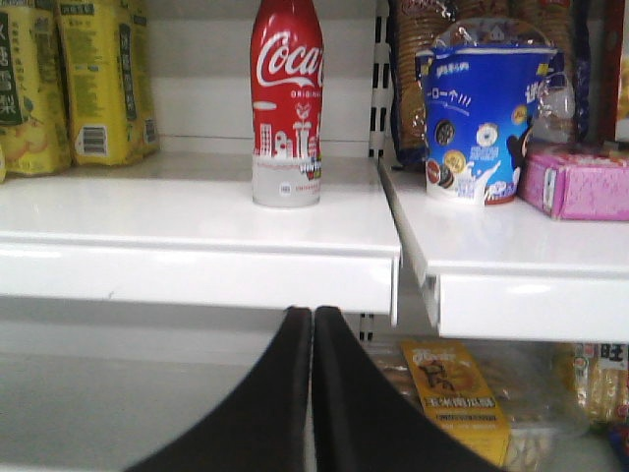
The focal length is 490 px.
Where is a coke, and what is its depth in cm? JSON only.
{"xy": [287, 39], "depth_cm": 31.7}
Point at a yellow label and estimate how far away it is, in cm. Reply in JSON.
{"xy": [457, 398], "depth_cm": 46.5}
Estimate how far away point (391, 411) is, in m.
0.074
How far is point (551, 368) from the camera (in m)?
0.535
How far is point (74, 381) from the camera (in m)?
0.655
